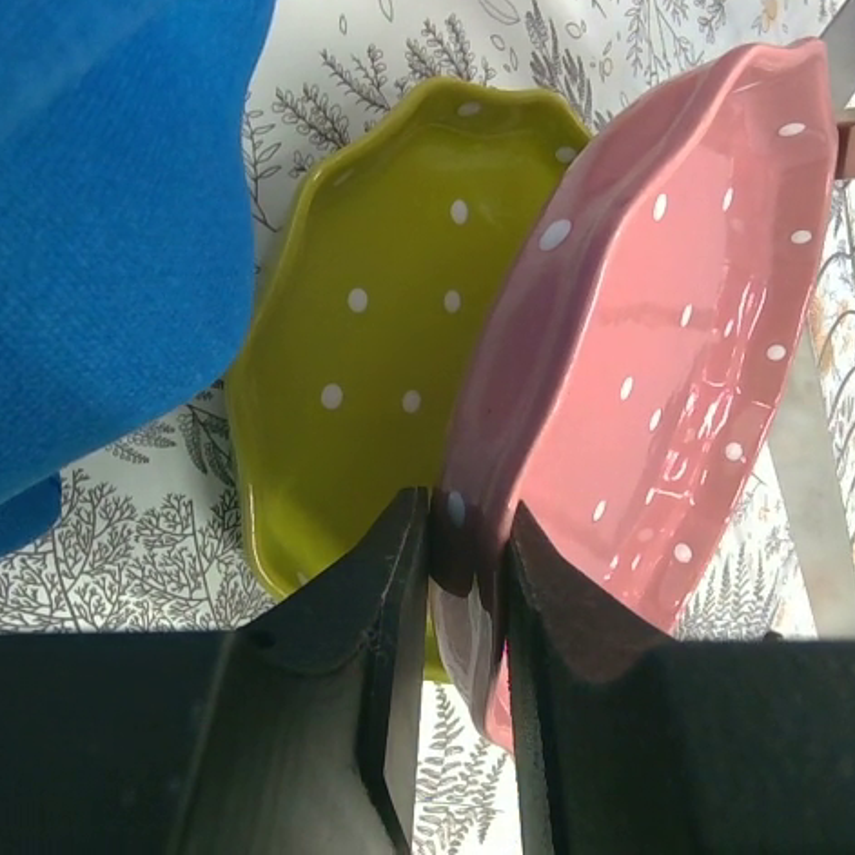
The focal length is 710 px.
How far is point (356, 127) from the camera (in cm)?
20.5
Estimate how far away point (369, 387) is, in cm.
21.3
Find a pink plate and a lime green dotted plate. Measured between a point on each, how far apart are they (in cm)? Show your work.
Pink plate: at (630, 365), depth: about 21.1 cm
Lime green dotted plate: at (412, 224), depth: about 21.4 cm
Difference in the image plane: about 7.8 cm
Depth difference = 21.4 - 21.1 = 0.3 cm
Distance = sqrt(difference in the image plane^2 + depth difference^2) = sqrt(7.8^2 + 0.3^2) = 7.8 cm
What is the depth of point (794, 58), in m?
0.163
